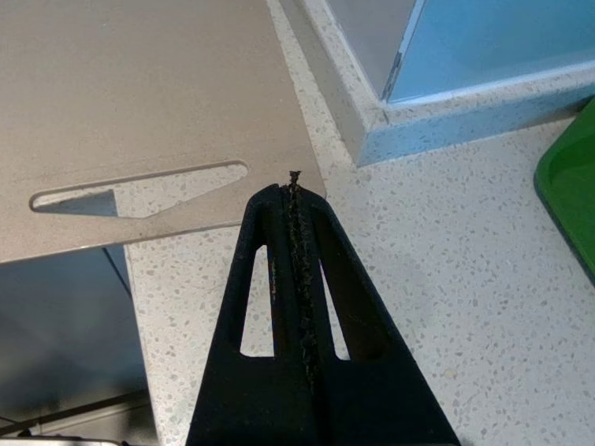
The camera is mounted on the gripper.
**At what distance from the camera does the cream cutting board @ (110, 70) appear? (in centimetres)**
Relative to the camera, the cream cutting board @ (110, 70) sits at a depth of 38.7 cm.

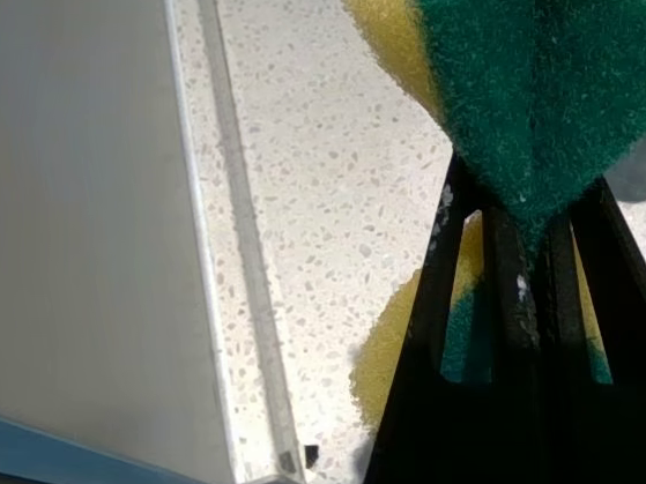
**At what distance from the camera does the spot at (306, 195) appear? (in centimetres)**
Relative to the camera, the spot at (306, 195) sits at a depth of 34.0 cm.

